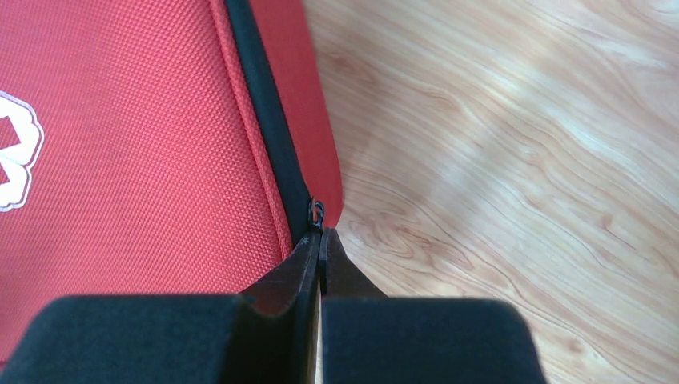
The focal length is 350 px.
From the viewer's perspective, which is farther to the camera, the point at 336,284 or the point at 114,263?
the point at 114,263

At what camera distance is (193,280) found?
14.1 centimetres

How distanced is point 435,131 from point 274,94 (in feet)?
0.376

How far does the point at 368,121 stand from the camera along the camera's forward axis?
0.684 feet

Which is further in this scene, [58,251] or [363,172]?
[363,172]

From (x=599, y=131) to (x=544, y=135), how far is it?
2.7 centimetres

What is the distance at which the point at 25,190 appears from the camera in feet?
0.501

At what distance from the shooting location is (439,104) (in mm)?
197

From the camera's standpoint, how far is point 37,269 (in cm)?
16.3

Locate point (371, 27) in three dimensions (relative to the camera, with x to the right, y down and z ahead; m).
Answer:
(0.020, -0.092, 0.195)

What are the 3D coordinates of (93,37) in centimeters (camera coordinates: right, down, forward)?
(-8.9, -5.6, 12.5)

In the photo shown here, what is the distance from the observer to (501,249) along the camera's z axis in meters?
0.209

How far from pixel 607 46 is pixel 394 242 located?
15.5cm

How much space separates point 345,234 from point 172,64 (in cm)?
14.9

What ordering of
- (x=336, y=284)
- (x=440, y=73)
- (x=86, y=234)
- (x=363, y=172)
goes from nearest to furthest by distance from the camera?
(x=336, y=284)
(x=86, y=234)
(x=440, y=73)
(x=363, y=172)

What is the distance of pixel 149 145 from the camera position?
0.418ft

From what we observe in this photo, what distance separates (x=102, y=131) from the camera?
0.437 ft
